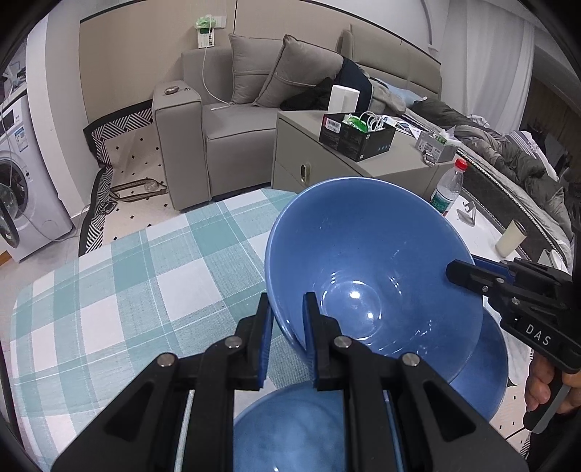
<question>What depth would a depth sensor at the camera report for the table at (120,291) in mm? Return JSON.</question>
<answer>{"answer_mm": 249}</answer>
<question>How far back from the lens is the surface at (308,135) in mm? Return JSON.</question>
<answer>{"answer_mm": 561}</answer>
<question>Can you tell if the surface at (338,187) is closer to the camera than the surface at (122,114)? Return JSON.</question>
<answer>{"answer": true}</answer>
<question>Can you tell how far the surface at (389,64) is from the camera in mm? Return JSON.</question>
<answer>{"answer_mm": 1450}</answer>
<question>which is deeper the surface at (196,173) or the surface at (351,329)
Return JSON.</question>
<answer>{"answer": "surface at (196,173)"}</answer>
